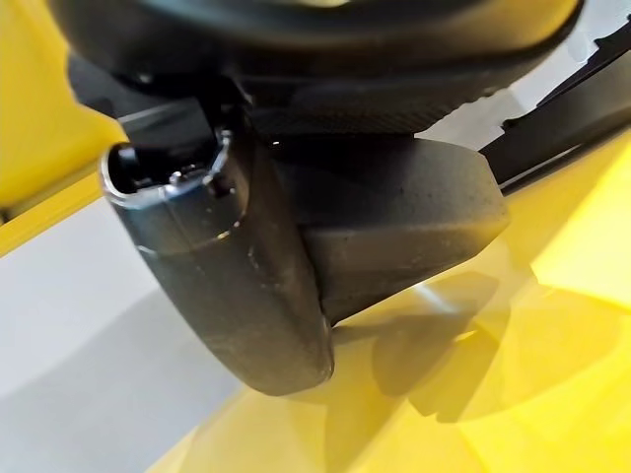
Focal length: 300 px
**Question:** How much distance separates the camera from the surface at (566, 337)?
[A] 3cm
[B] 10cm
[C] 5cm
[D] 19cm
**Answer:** [B]

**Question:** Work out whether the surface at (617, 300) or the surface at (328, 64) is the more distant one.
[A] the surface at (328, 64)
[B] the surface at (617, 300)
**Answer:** [B]

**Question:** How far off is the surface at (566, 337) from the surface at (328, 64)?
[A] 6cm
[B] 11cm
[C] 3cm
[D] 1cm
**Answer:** [B]

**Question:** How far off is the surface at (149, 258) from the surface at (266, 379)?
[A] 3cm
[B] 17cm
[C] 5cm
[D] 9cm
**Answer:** [C]

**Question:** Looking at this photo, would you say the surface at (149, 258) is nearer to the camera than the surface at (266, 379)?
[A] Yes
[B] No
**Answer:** [A]

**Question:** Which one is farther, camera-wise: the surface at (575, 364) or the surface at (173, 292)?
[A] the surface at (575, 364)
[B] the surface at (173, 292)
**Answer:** [A]

